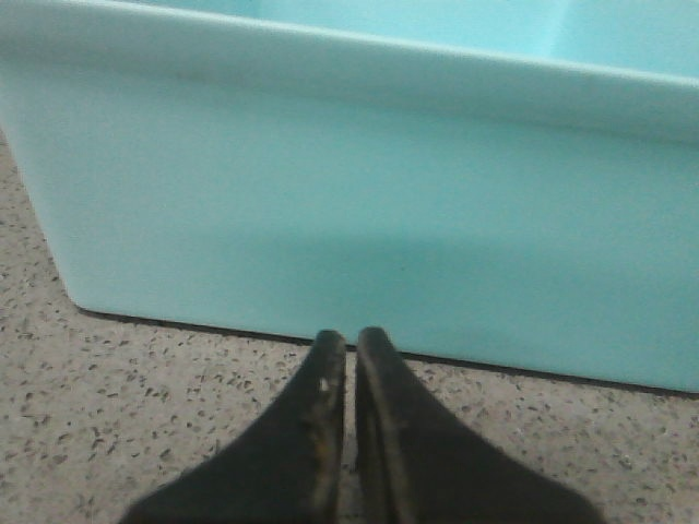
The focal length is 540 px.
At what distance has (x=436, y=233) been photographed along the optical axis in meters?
0.145

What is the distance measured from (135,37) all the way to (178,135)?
0.079 ft

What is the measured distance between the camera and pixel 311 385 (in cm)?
8.6

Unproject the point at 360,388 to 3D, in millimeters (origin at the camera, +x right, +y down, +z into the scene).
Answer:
(2, 27, 99)

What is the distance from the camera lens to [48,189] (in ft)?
0.484

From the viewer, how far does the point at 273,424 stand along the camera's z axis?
0.074 metres

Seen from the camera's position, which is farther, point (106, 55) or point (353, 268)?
point (353, 268)

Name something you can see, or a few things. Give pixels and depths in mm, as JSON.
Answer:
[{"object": "blue box", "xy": [360, 195], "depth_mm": 139}]

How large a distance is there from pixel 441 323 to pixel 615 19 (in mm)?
242

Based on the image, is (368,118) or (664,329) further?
(664,329)

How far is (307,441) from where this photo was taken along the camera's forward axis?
0.069m

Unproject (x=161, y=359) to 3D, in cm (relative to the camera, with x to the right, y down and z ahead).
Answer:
(-5.9, 3.7, 16.9)

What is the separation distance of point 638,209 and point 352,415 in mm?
88

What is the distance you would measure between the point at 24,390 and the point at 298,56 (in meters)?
0.123

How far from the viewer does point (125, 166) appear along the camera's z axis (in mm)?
141

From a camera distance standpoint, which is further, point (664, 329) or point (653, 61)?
point (653, 61)

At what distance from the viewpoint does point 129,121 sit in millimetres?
133

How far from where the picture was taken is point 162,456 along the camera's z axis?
0.473 ft
